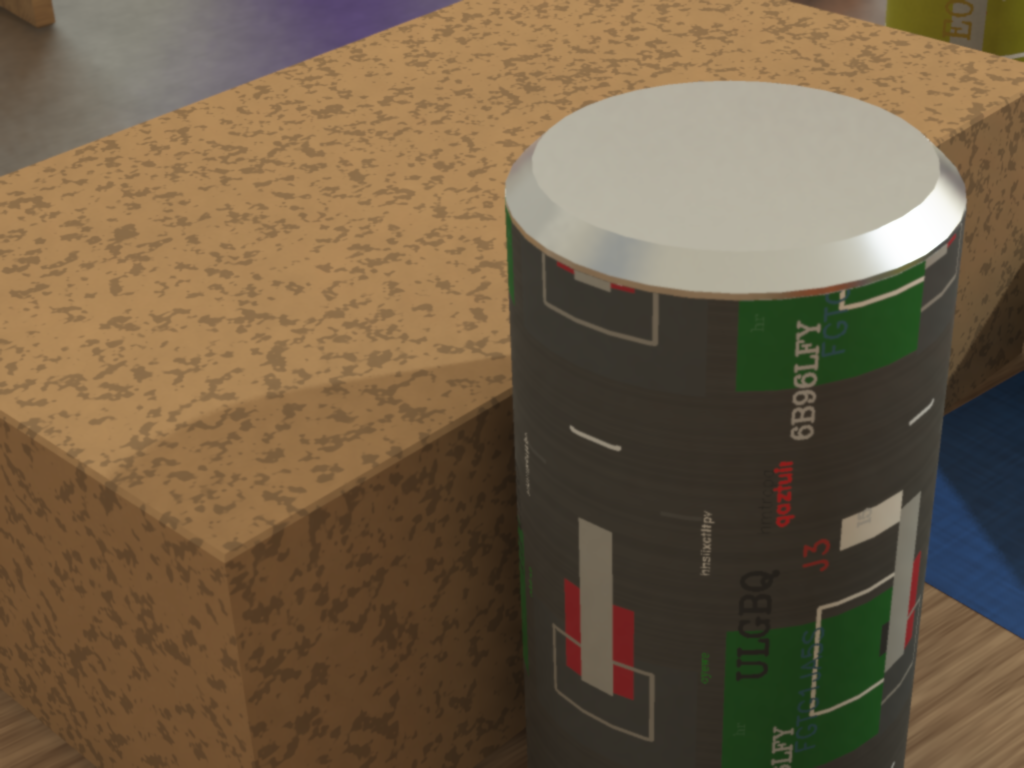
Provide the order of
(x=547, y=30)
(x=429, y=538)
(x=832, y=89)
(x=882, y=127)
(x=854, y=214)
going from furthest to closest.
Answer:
1. (x=547, y=30)
2. (x=832, y=89)
3. (x=429, y=538)
4. (x=882, y=127)
5. (x=854, y=214)

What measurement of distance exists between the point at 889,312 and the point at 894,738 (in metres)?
0.086

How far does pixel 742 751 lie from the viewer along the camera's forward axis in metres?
0.269

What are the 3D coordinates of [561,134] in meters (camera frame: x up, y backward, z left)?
(0.037, -0.262, -0.007)

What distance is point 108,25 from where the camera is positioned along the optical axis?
8.501 feet

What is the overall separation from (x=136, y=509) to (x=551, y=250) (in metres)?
0.078

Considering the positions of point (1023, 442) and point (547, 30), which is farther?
point (547, 30)

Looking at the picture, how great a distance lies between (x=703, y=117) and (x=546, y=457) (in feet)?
0.186

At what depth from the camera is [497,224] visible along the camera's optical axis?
1.121 ft

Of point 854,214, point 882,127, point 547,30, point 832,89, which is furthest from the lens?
point 547,30

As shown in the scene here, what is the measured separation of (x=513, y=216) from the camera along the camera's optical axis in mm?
248

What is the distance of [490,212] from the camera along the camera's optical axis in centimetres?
34.6

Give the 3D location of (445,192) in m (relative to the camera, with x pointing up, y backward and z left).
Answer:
(0.039, -0.355, 0.013)

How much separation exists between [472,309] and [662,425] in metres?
0.080

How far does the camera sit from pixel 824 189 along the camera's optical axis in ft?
0.797

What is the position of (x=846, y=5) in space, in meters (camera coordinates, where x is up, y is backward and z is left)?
(0.549, -2.555, -0.485)

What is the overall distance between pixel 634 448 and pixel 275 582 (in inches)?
2.35

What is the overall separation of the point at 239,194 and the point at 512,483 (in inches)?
3.84

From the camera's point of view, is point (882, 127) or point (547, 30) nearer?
point (882, 127)

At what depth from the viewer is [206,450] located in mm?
278

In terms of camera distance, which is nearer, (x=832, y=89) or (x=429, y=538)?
(x=429, y=538)

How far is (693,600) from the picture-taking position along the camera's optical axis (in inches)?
10.02

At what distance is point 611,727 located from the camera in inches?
10.80
